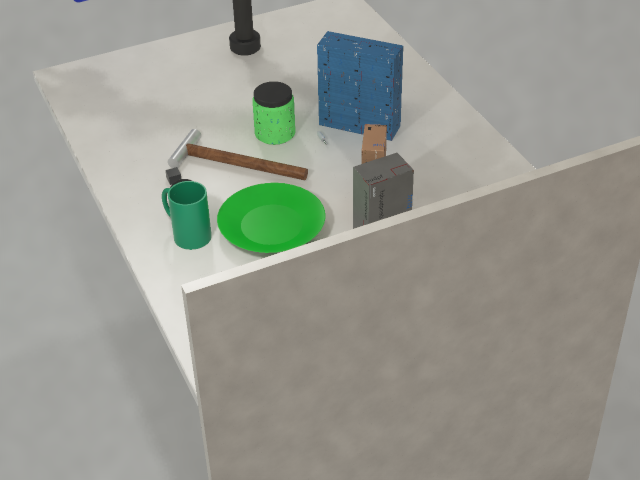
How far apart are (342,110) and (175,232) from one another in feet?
1.604

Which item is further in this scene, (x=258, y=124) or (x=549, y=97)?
(x=549, y=97)

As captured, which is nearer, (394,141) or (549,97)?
(394,141)

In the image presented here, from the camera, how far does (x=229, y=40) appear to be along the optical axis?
8.597ft

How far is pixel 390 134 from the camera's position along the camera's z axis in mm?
2343

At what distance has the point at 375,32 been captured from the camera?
2688 mm

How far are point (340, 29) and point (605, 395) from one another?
42.47 inches

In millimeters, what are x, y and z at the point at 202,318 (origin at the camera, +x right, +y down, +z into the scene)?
(-175, 117, 1640)

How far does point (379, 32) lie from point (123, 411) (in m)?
1.109

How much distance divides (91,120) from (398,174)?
2.590 feet

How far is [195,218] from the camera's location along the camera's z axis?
2058 mm

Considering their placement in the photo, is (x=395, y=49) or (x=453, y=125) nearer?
(x=395, y=49)

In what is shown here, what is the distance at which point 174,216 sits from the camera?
2063 mm

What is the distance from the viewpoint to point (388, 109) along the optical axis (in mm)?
2304

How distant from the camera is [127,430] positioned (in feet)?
8.606

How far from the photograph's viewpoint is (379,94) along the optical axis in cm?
228.8

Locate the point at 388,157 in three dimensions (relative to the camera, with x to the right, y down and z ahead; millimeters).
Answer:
(127, -153, 2041)

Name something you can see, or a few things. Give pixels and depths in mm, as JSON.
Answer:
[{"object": "plate", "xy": [271, 217], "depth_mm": 2166}]
